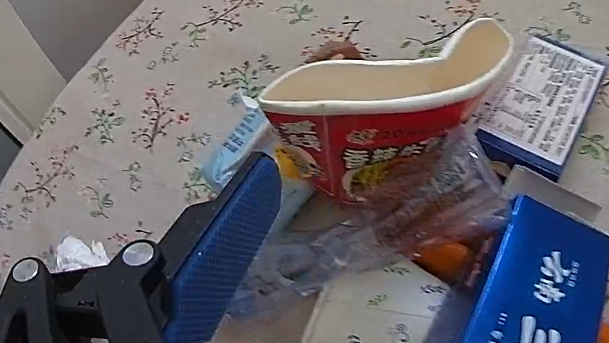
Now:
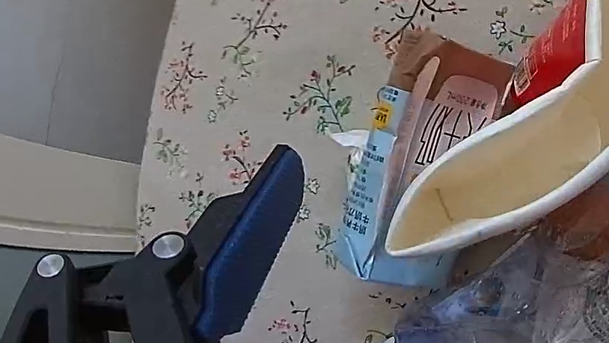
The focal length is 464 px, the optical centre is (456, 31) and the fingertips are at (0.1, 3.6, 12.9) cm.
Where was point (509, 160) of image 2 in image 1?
[357, 81]
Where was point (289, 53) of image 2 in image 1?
[234, 43]
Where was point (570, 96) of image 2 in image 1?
[414, 66]
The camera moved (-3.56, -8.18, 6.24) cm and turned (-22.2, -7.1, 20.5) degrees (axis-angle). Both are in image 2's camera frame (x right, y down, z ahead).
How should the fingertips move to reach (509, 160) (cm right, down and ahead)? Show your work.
Same point in image 1: (357, 81)
Lens distortion: small
Without the rotation = (357, 81) rotated by (22.2, 7.1, -20.5) degrees = (405, -76)
Parallax in y = -76 − 160 = -236 px
Pixels from centre = -76 − 31 = -107 px
Depth = (focal length × move down − pixels from centre × move ahead) / parallax = (464 × (-8.18) − (-107) × 6.24) / (-236) = (-3795.52 − (-667.68)) / (-236) = -3127.84 / (-236) = 13.3 cm
Right of the camera = (x − centre x) × depth / focal length = (509 − 456) × 13.3 / 464 = 1.5 cm
Down from the camera = (y − centre y) × depth / focal length = (160 − 31) × 13.3 / 464 = 3.7 cm
From the fingertips = (right, down, depth) − fingertips = (1.5, 3.7, 13.3) − (0.1, 3.6, 12.9) = (1.4, 0.1, 0.4) cm
Between the fingers? yes
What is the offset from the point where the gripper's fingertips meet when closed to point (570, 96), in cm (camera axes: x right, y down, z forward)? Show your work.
Same point in image 1: (414, 66)
Lens distortion: small
Without the rotation = (414, 66) rotated by (22.2, 7.1, -20.5) degrees = (453, -112)
Parallax in y = -112 − 96 = -208 px
Pixels from centre = -112 − 31 = -143 px
Depth = (focal length × move down − pixels from centre × move ahead) / parallax = (464 × (-8.18) − (-143) × 6.24) / (-208) = (-3795.52 − (-892.32)) / (-208) = -2903.2 / (-208) = 14.0 cm
Right of the camera = (x − centre x) × depth / focal length = (570 − 456) × 14.0 / 464 = 3.4 cm
Down from the camera = (y − centre y) × depth / focal length = (96 − 31) × 14.0 / 464 = 2.0 cm
From the fingertips = (right, down, depth) − fingertips = (3.4, 2.0, 14.0) − (0.1, 3.6, 12.9) = (3.3, -1.6, 1.1) cm
Between the fingers? maybe
